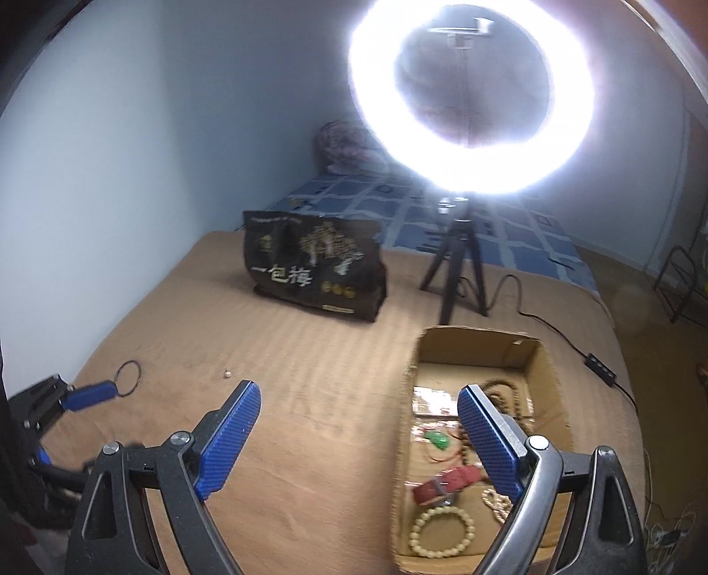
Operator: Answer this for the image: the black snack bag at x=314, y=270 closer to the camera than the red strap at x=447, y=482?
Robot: Nope.
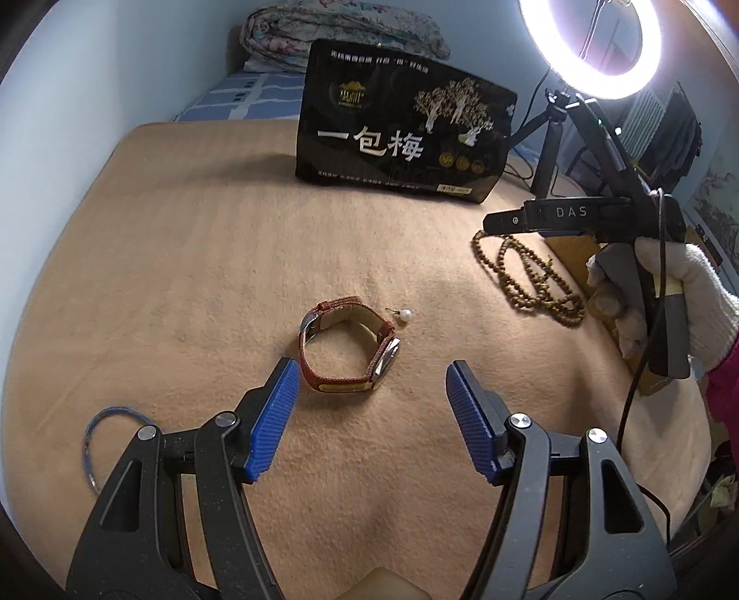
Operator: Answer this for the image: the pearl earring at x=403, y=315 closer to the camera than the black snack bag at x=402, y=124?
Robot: Yep.
